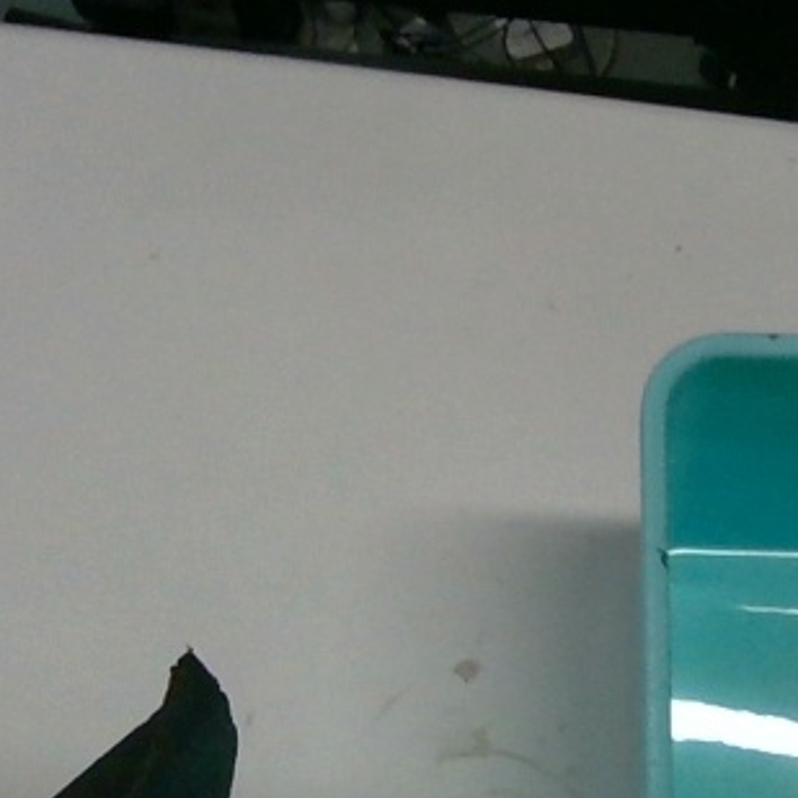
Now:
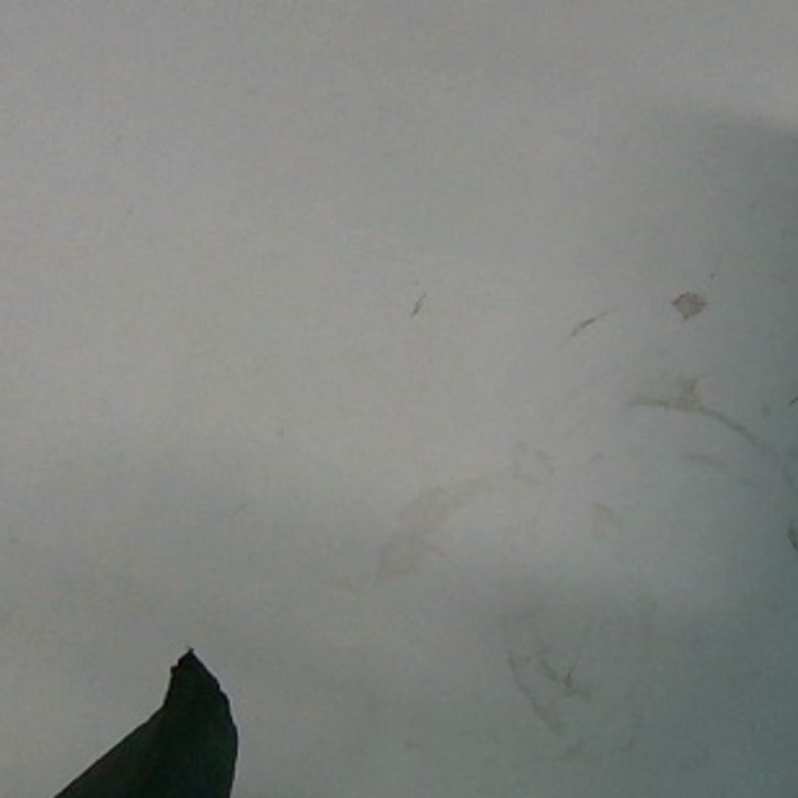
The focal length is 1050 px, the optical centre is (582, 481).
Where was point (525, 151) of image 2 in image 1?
[312, 569]
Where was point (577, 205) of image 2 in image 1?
[363, 606]
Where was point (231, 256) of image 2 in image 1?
[80, 710]
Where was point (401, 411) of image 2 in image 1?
out of view
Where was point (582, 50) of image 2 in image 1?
[341, 478]
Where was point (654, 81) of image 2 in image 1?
[403, 493]
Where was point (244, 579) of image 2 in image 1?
out of view
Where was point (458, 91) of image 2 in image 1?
[248, 530]
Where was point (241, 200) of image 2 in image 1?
[80, 658]
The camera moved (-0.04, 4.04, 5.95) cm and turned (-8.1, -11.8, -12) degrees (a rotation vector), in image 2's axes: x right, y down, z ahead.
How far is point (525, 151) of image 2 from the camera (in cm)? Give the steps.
Same point in image 1: (312, 569)
Lens distortion: small
With the camera's turn undone = (312, 569) rotated by (8.1, 11.8, 12) degrees = (536, 386)
Parallax in y = 386 − 151 = 235 px
Pixels from centre = 386 − 481 = -95 px
Depth = (focal length × move down − pixels from centre × move ahead) ÷ parallax = (1050 × 4.04 − (-95) × 5.95) ÷ 235 = (4242 − (-565.25)) ÷ 235 = 4807.25 ÷ 235 = 20.5 cm
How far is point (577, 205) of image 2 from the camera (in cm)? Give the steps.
Same point in image 1: (363, 606)
Lens distortion: small
With the camera's turn undone = (363, 606) rotated by (8.1, 11.8, 12) degrees = (576, 432)
Parallax in y = 432 − 205 = 227 px
Pixels from centre = 432 − 481 = -49 px
Depth = (focal length × move down − pixels from centre × move ahead) ÷ parallax = (1050 × 4.04 − (-49) × 5.95) ÷ 227 = (4242 − (-291.55)) ÷ 227 = 4533.55 ÷ 227 = 20.0 cm
